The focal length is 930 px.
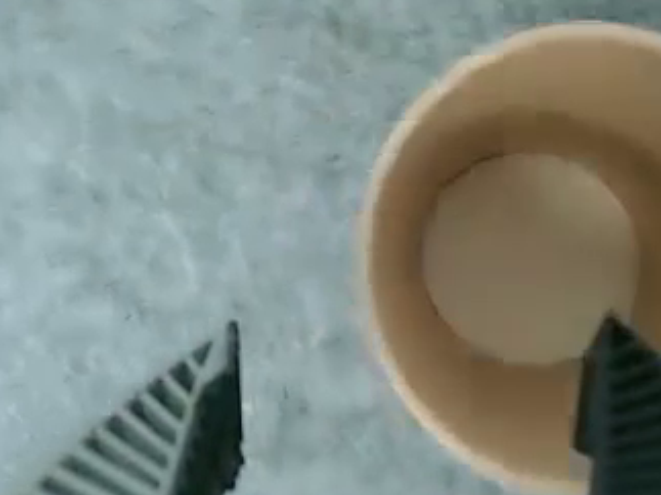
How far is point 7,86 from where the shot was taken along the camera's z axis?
0.21 metres

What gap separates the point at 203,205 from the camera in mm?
212

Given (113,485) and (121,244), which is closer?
(113,485)

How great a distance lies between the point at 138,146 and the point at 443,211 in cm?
7.1

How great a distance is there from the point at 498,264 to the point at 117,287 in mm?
87

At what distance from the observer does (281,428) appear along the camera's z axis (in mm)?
216

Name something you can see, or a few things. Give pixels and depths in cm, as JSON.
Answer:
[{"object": "cup", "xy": [596, 236], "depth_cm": 20.8}]

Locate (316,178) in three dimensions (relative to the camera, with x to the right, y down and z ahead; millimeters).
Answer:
(-3, -16, 210)

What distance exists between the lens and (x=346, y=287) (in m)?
0.21

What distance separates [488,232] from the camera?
0.21 m

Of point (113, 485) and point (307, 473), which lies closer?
point (113, 485)

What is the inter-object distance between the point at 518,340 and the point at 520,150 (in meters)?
0.04

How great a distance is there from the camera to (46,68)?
20.9 centimetres

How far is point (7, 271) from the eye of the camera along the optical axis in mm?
215

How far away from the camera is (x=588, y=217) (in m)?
0.21

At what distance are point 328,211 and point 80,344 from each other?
65 millimetres

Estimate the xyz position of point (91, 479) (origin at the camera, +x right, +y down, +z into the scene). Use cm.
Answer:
(-2.4, 2.4, 9.7)
